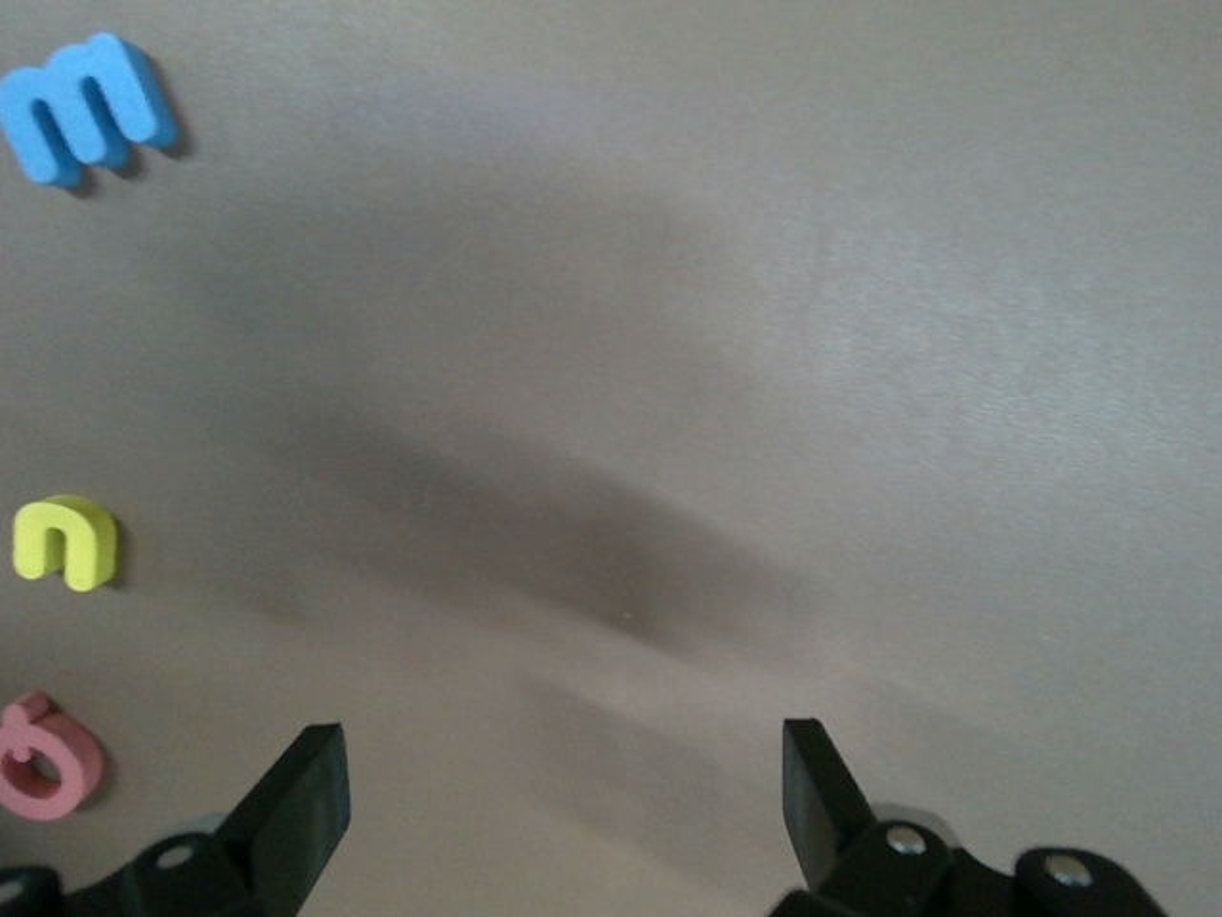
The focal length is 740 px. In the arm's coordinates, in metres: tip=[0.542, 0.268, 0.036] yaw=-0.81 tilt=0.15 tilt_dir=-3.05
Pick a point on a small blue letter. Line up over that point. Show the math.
Small blue letter: at (69, 109)
Spot straight below the gripper: (587, 647)
Gap right in the image ≈ -0.117 m
Gap up in the image ≈ 0.138 m
Image right, in the arm's axes = (cos(yaw), sin(yaw)) = (cos(-0.81), sin(-0.81)) = (0.689, -0.724)
Image up, in the arm's axes = (-sin(yaw), cos(yaw)) = (0.724, 0.689)
Move = gap right × image right + gap up × image up = -0.117 × (0.689, -0.724) + 0.138 × (0.724, 0.689) = (0.019, 0.180) m
New position = tip + move = (0.542, 0.268) + (0.019, 0.180) = (0.561, 0.448) m
Length of the move = √(0.019² + 0.180²) = 0.181 m
Lined up already (within 0.02 m)? 0.181 ≥ 0.02, so no
